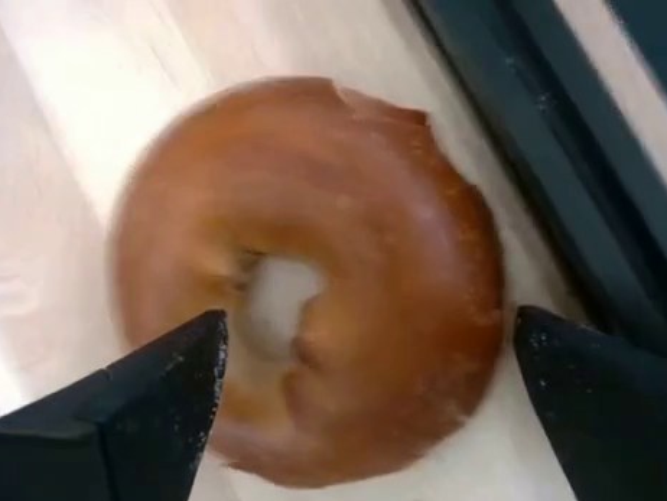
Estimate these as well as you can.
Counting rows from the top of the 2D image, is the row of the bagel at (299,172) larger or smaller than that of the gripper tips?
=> smaller
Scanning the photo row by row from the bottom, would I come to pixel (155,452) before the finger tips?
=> yes
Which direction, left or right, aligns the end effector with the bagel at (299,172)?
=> left
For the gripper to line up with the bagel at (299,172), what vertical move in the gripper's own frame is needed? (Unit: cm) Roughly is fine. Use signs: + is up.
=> 4
